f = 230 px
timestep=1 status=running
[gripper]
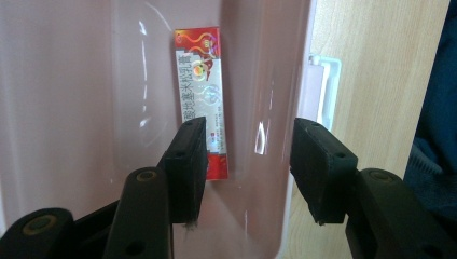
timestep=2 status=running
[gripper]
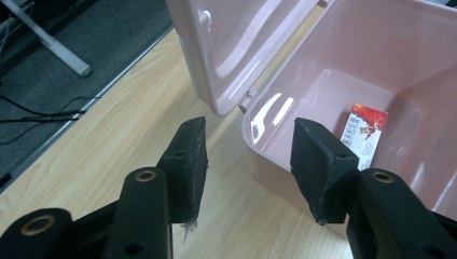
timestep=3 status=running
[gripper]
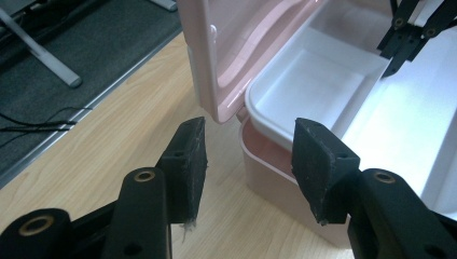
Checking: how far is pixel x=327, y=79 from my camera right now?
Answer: 0.214 m
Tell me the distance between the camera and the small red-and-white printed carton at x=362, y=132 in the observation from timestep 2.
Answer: 0.279 m
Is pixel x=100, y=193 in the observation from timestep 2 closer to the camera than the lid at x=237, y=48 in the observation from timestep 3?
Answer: no
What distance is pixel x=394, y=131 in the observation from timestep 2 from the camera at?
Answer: 0.302 m
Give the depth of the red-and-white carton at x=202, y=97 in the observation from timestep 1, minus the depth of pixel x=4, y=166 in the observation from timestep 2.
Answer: -0.873 m
